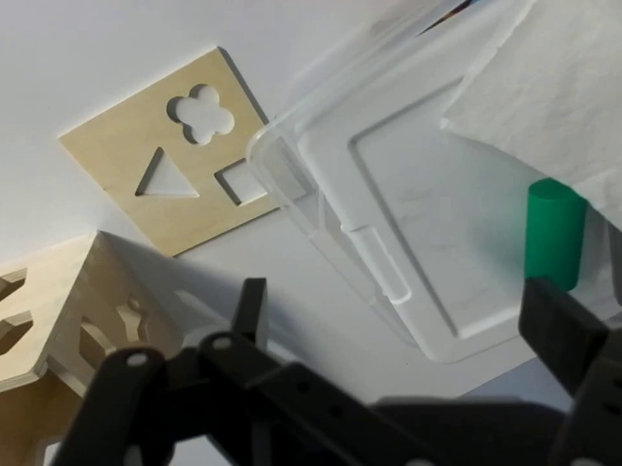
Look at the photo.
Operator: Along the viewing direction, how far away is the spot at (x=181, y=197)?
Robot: 36.8cm
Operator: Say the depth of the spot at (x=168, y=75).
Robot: 31.2cm
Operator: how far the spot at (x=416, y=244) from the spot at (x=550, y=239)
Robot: 7.1cm
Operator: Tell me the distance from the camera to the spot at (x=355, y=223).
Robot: 26.4cm
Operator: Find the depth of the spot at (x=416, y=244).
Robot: 27.7cm
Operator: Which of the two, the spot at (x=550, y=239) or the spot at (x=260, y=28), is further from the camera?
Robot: the spot at (x=260, y=28)
